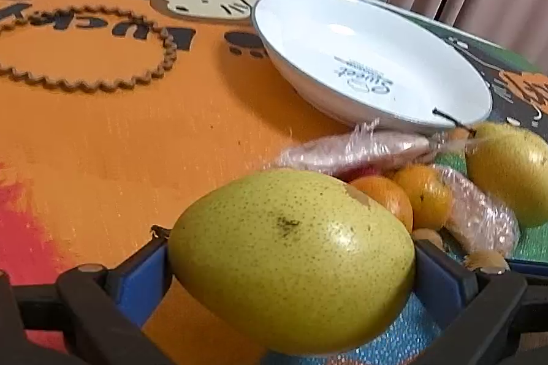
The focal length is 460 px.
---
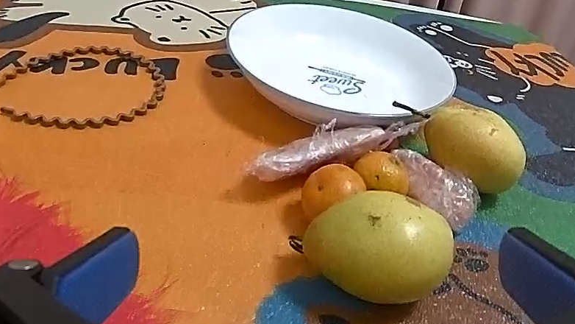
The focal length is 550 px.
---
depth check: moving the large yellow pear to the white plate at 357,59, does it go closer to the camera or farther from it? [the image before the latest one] farther
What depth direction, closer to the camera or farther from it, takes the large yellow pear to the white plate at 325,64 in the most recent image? farther
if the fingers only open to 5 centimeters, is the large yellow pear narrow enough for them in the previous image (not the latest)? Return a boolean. false
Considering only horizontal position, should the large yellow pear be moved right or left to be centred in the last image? left
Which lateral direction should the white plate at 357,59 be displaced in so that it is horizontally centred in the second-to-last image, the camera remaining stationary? left
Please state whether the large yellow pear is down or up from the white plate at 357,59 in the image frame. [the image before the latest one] down
